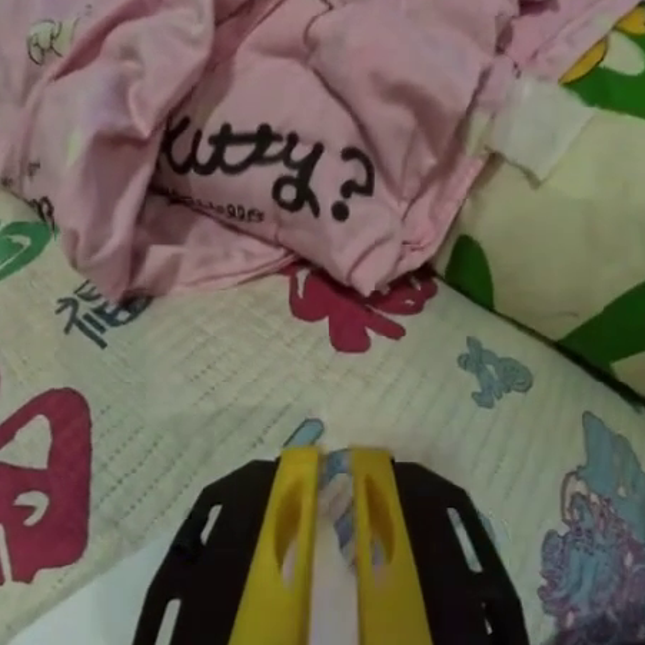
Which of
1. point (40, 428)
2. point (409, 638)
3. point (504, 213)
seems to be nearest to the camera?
point (409, 638)

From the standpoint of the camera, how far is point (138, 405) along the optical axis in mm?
220

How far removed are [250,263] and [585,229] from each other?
22.8 cm

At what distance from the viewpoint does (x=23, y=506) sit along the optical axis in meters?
0.167

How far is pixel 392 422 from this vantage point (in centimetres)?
23.3

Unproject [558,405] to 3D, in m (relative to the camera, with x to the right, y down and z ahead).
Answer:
(0.171, 0.051, 0.258)

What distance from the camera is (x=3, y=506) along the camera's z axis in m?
0.164

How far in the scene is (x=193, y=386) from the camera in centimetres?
23.3

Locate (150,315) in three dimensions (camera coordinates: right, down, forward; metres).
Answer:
(-0.117, -0.009, 0.266)

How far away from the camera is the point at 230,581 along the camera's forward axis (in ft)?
0.220

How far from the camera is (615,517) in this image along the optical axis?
0.203 meters

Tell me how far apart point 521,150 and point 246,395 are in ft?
0.775

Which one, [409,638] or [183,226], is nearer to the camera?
[409,638]

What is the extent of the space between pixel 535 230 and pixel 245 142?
0.641ft

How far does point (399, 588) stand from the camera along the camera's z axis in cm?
6.5

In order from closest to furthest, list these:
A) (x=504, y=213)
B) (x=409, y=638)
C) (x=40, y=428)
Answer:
(x=409, y=638)
(x=40, y=428)
(x=504, y=213)

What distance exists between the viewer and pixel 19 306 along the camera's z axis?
10.36 inches

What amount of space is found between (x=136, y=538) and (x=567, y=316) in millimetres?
306

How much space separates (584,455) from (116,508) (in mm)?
298

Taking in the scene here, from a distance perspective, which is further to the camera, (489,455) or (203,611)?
(489,455)

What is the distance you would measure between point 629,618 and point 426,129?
331 mm

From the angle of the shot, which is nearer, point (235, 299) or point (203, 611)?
point (203, 611)

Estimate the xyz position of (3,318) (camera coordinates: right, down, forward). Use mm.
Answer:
(-240, -20, 255)
